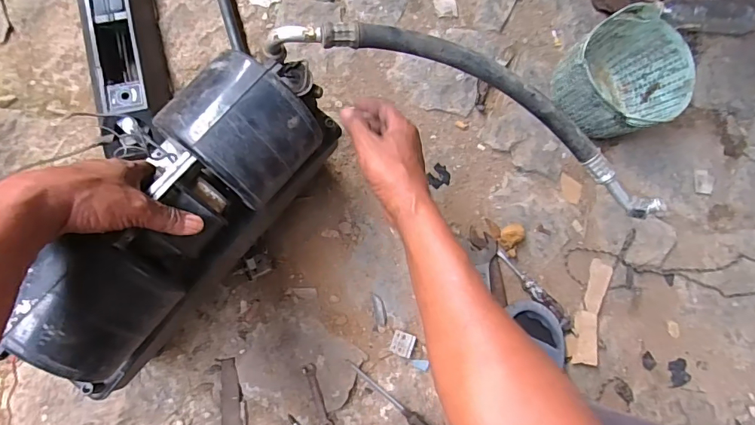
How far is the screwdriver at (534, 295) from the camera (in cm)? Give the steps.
Opposite edges: (496, 252), (572, 328)
True span parallel to the image plane ≈ 17.7 cm
Span in pixels = √((572 - 496)² + (328 - 252)²) = 107 px
Focal length ≈ 430 px
Depth = focal length × true span / span in pixels = 430 × 17.7 / 107 = 71.1 cm
